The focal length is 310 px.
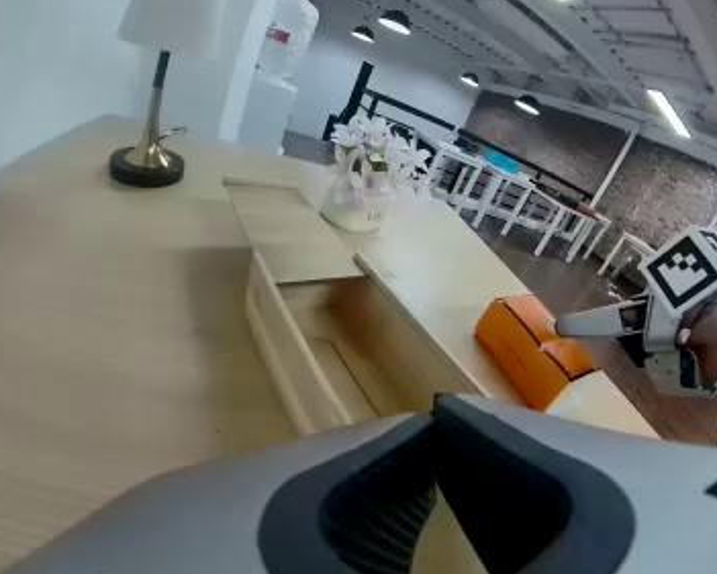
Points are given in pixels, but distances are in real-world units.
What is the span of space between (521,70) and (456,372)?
555.0 cm

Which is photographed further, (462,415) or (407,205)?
(407,205)

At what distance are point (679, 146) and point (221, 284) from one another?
5434 mm

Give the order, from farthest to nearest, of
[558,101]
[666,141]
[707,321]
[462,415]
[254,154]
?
[558,101], [666,141], [254,154], [707,321], [462,415]

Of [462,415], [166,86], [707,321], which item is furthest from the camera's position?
[166,86]

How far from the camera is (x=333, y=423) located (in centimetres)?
18.6

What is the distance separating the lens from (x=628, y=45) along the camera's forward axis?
2.013 metres

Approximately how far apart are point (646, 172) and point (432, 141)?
11.236ft

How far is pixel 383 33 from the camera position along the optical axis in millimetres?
4179

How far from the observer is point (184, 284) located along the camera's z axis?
1.089 ft

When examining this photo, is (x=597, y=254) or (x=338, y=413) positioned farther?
(x=597, y=254)

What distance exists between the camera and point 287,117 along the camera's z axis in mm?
1561

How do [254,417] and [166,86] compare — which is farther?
[166,86]

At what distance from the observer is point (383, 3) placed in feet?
12.495

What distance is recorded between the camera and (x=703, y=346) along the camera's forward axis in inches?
6.74

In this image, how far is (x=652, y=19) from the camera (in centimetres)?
138.7

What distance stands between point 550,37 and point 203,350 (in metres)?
4.870

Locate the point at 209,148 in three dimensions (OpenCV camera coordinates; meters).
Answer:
(-0.356, -0.308, 0.664)

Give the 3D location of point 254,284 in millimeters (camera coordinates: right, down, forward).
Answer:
(-96, -1, 289)

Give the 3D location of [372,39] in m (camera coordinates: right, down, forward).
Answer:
(0.043, -4.079, 4.215)

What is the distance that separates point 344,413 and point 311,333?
15.7 centimetres

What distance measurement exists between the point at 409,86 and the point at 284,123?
163.15 inches

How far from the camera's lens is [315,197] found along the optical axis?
63.1 cm
